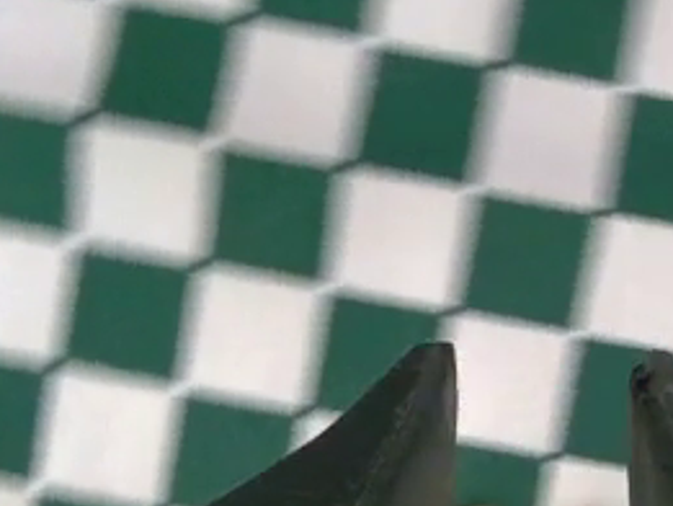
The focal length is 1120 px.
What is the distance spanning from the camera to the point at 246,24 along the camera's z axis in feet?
1.076

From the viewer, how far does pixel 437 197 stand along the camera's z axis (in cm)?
32.1

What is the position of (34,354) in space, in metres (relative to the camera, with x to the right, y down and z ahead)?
(-0.085, 0.029, 0.347)

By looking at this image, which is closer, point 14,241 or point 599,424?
point 599,424

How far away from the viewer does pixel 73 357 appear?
0.345m

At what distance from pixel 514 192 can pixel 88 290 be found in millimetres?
126

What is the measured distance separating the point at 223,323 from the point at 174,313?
0.014 metres

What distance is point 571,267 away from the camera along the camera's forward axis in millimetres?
317

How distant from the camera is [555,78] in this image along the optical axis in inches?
12.36

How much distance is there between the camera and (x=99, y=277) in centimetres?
34.2

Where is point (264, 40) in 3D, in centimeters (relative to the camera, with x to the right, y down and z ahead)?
(-1.9, -6.1, 32.8)

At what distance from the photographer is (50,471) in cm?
34.9

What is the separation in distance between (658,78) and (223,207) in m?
0.131

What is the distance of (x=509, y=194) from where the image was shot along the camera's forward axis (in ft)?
1.043

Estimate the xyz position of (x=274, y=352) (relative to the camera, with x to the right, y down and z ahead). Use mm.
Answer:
(-16, 29, 335)

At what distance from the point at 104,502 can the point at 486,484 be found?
0.368 feet

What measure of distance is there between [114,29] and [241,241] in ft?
0.229

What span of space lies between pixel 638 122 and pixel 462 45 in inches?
2.16

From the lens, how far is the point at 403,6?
1.050ft
